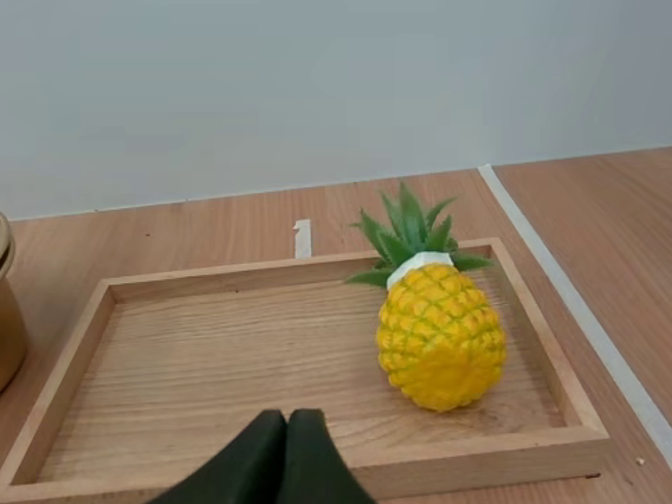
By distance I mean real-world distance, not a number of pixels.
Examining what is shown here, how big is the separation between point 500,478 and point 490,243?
16.2 cm

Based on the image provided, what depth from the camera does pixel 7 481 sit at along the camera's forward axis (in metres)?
0.23

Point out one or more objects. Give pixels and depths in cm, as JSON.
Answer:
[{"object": "yellow plastic pineapple", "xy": [440, 338], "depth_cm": 22.1}]

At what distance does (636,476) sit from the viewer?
22.0 cm

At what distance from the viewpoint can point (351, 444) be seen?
0.796 ft

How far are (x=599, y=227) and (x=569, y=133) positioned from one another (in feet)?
0.41

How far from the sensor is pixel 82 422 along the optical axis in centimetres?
27.0

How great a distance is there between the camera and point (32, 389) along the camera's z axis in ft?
1.01

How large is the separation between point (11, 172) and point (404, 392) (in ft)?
1.33

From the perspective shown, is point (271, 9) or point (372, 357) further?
point (271, 9)

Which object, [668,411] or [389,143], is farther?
[389,143]

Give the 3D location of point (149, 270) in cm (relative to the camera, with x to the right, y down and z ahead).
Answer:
(-13.8, 1.4, 40.1)

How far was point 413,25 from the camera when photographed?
0.42m

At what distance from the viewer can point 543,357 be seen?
0.864 feet

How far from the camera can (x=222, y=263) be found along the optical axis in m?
0.40

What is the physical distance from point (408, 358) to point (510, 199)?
249mm

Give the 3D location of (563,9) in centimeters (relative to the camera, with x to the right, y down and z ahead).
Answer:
(17.4, -18.6, 41.6)

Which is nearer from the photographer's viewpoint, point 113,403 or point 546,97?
point 113,403
